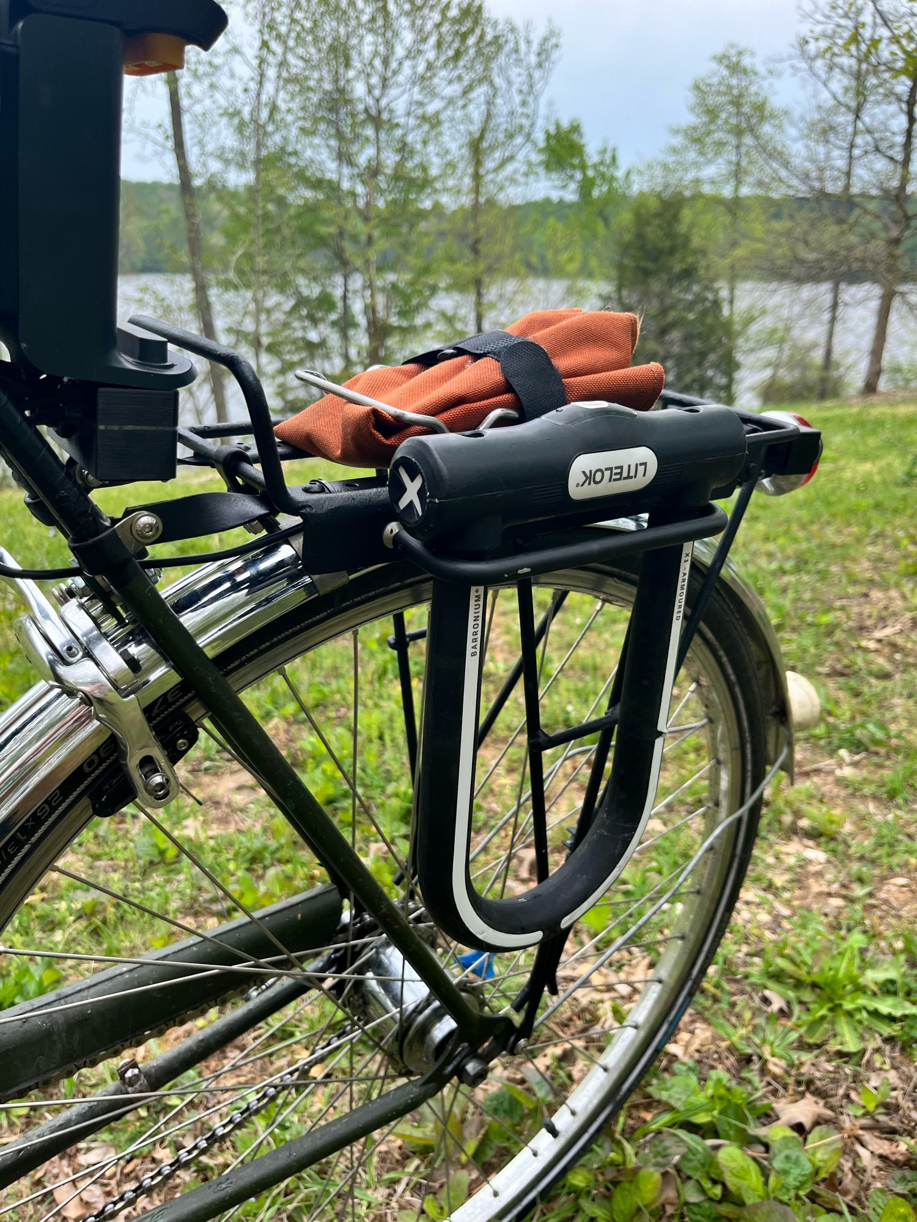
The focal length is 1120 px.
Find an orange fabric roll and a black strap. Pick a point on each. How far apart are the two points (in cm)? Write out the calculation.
Orange fabric roll: pixel (477, 386), depth ≈ 51.1 cm
Black strap: pixel (172, 524), depth ≈ 46.6 cm
Offset in the image plane ≈ 14.4 cm
Depth offset = 51.1 - 46.6 = 4.5 cm
Distance = sqrt(offset in the image plane^2 + depth offset^2) = sqrt(14.4^2 + 4.5^2) = 15.1 cm
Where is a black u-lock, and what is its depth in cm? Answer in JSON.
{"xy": [460, 764], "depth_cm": 52.8}
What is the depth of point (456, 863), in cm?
54.9
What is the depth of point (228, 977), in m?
0.617
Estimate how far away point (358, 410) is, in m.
0.491
